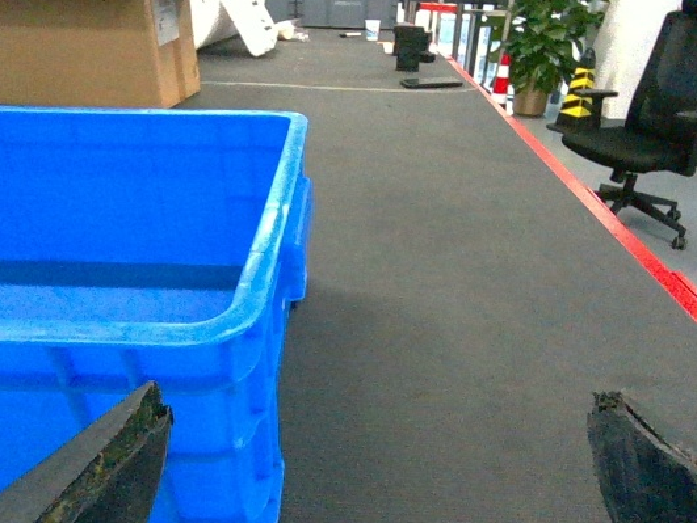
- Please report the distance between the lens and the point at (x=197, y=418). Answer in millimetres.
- The camera is 224 mm from the point at (x=197, y=418).
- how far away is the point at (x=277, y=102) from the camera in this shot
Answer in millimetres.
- It's 1289 mm away.
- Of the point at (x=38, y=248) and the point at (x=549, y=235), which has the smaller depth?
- It looks like the point at (x=38, y=248) is nearer.
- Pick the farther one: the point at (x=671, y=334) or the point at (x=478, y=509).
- Probably the point at (x=671, y=334).
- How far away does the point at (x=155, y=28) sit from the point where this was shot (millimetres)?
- Roughly 1081 mm from the viewpoint.
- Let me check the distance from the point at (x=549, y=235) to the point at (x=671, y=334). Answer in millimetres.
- About 225 mm.
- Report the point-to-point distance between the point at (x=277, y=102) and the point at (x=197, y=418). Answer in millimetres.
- They're about 1163 mm apart.
